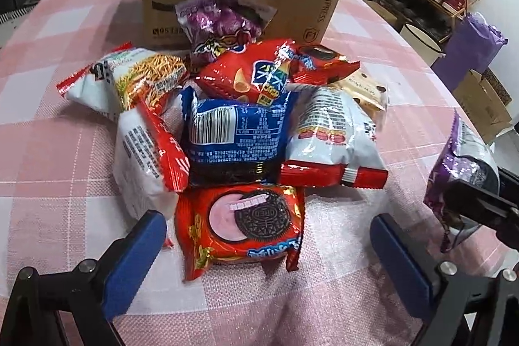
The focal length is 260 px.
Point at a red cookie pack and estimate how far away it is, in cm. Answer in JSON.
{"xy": [243, 223], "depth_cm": 14.2}
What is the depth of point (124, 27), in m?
0.288
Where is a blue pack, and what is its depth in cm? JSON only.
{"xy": [234, 142], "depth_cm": 14.9}
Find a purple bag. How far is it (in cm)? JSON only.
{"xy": [475, 42], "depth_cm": 115.1}
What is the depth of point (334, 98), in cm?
19.2
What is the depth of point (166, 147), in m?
0.119
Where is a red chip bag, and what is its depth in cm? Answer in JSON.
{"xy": [252, 72], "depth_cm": 17.3}
